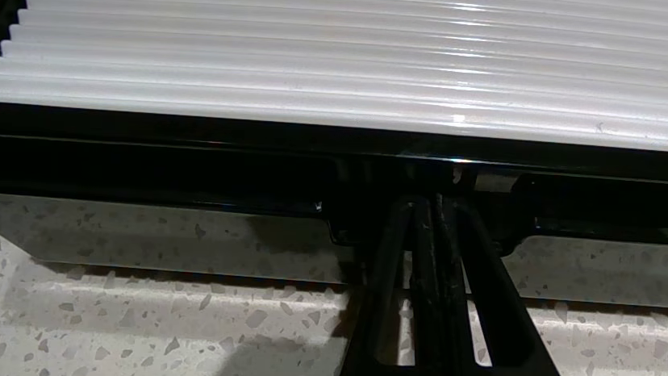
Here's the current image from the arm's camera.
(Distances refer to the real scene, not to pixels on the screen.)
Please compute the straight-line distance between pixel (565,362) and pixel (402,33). roughly 106mm
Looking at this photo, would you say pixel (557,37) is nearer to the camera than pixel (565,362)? yes
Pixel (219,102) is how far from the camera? roughly 117mm
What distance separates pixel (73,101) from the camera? roughly 118mm
